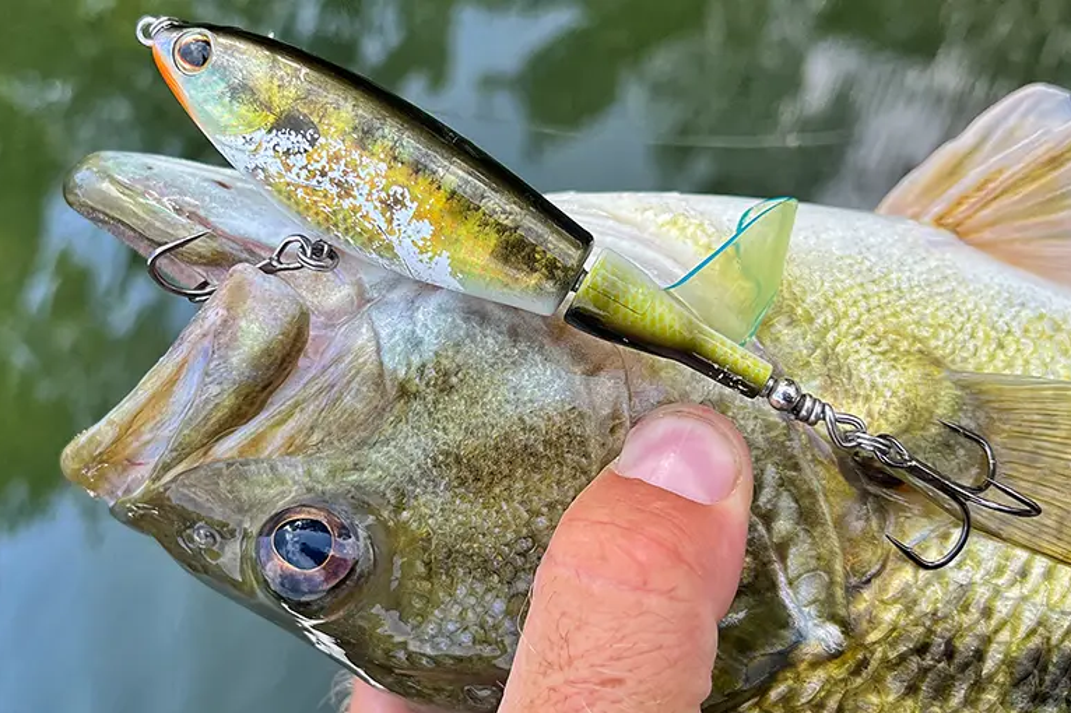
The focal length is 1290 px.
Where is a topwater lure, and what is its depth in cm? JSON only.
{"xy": [501, 232], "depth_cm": 18.0}
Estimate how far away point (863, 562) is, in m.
0.213
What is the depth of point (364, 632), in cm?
20.9
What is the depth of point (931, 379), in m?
0.220
